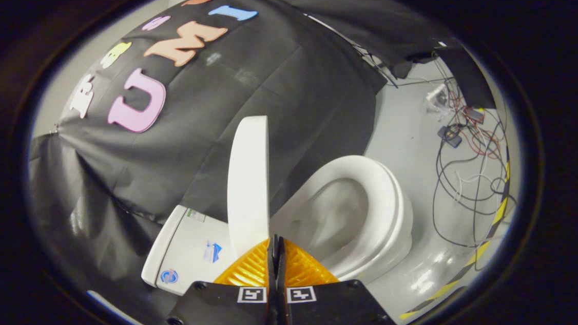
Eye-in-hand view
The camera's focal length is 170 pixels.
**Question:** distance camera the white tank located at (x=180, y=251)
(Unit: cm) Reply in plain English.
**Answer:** From the lens, the white tank located at (x=180, y=251) is about 27.3 cm away.

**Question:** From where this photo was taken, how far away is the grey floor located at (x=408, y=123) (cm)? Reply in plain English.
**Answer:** The grey floor located at (x=408, y=123) sits 64.3 cm from the camera.

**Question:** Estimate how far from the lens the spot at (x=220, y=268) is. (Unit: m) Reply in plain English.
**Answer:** Relative to the camera, the spot at (x=220, y=268) sits at a depth of 0.291 m.

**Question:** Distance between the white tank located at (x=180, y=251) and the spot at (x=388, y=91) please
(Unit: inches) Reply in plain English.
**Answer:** distance from the white tank located at (x=180, y=251) to the spot at (x=388, y=91) is roughly 54.3 in

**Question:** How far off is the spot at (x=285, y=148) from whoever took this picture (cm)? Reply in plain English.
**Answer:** The distance between the lens and the spot at (x=285, y=148) is 69.2 cm.

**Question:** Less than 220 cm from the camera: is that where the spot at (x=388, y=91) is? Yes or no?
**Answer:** Yes

